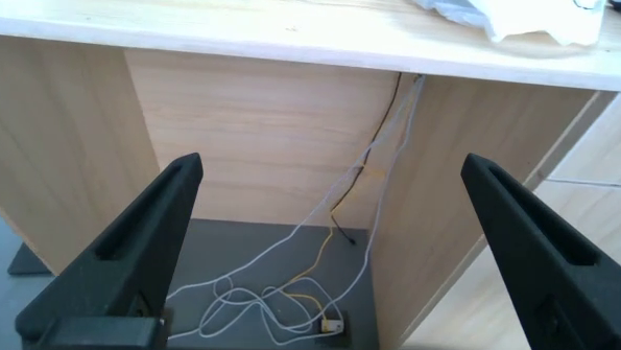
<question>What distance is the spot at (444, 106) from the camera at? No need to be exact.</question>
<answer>75cm</answer>
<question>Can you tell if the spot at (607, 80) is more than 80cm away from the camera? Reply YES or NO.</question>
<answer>NO</answer>
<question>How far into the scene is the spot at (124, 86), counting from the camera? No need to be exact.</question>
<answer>86cm</answer>
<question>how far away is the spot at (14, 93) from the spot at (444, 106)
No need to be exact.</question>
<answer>77cm</answer>
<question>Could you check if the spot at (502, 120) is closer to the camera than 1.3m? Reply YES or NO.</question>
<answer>YES</answer>
